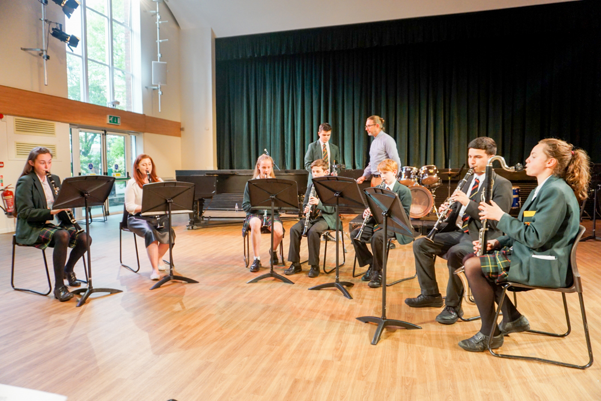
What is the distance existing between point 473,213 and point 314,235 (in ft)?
5.29

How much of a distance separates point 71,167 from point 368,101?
6746mm

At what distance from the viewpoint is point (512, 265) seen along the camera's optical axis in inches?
88.0

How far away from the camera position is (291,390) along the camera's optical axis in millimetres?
2020

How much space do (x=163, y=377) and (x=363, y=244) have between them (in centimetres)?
225

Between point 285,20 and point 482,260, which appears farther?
point 285,20

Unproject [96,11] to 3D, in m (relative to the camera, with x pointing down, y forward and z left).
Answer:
(-3.89, 8.49, 4.19)

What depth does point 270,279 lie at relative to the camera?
3957mm

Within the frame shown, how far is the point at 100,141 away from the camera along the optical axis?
882 centimetres

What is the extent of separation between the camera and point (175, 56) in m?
10.5

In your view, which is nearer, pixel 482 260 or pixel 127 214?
pixel 482 260

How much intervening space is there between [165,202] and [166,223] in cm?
87

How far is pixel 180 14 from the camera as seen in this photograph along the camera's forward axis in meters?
10.1

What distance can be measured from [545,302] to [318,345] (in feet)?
6.40

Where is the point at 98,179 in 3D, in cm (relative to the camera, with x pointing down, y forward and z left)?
(-17, 329, 161)

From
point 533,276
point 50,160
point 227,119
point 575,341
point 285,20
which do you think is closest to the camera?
point 533,276

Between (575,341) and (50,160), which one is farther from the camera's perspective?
(50,160)

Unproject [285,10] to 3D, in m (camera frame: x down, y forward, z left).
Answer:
(-4.24, 9.21, 0.34)

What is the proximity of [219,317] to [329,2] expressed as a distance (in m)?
7.85

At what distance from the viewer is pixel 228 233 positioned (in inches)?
262

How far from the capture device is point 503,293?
7.50 feet

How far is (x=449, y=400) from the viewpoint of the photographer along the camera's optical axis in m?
1.92

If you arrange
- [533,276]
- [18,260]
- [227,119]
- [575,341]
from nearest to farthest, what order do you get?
[533,276]
[575,341]
[18,260]
[227,119]
